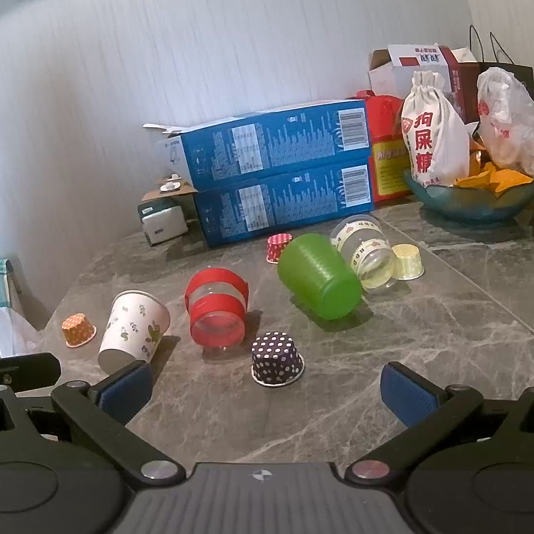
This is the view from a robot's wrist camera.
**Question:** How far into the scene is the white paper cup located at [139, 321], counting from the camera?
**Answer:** The image puts the white paper cup located at [139, 321] at a depth of 35.1 centimetres.

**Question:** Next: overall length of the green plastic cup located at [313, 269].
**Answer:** The real-world length of the green plastic cup located at [313, 269] comes to approximately 10.0 centimetres.

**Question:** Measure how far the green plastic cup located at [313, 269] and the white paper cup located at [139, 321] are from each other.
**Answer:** The real-world distance between the green plastic cup located at [313, 269] and the white paper cup located at [139, 321] is approximately 18.7 centimetres.

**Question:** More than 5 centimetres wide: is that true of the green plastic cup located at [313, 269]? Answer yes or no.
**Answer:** Yes.

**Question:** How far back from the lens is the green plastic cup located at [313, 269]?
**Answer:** The green plastic cup located at [313, 269] sits 36.6 centimetres from the camera.

